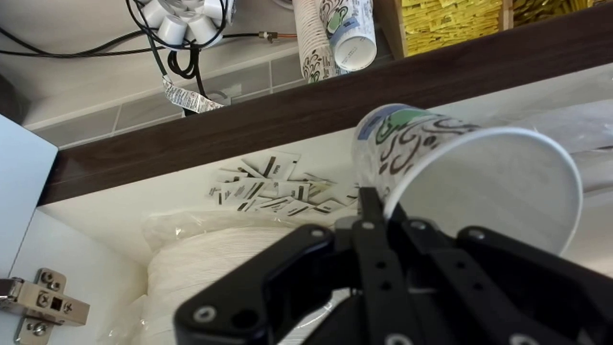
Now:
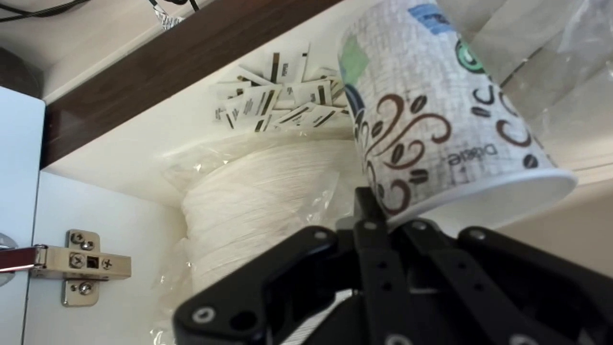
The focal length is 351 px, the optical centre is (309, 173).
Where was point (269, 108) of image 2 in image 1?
[256, 195]
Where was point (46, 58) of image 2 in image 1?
[38, 91]
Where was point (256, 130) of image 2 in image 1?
[239, 209]
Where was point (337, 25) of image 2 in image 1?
[324, 147]
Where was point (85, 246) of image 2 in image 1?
[52, 287]
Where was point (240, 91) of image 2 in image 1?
[237, 178]
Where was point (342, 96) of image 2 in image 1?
[317, 196]
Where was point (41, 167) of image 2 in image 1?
[38, 205]
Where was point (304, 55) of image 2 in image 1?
[294, 162]
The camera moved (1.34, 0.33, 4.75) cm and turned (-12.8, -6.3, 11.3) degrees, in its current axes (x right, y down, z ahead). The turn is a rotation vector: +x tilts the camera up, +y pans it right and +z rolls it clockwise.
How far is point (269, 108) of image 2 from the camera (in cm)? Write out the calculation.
Match in image 1: (256, 195)
Lens distortion: small
Corrected for the turn = (256, 195) rotated by (12.8, 6.3, -11.3) degrees = (292, 123)
Parallax in x = 292 − 269 = 23 px
Pixels from centre = 292 − 309 = -17 px
Depth = (focal length × move right − pixels from centre × move ahead) ÷ parallax = (351 × 1.34 − (-17) × 4.75) ÷ 23 = (470.34 − (-80.75)) ÷ 23 = 551.09 ÷ 23 = 24.0 cm
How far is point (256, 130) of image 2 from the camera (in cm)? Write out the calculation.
Match in image 1: (239, 209)
Lens distortion: small
Corrected for the turn = (239, 209) rotated by (12.8, 6.3, -11.3) degrees = (279, 140)
Parallax in x = 279 − 256 = 23 px
Pixels from centre = 279 − 309 = -30 px
Depth = (focal length × move right − pixels from centre × move ahead) ÷ parallax = (351 × 1.34 − (-30) × 4.75) ÷ 23 = (470.34 − (-142.5)) ÷ 23 = 612.84 ÷ 23 = 26.6 cm
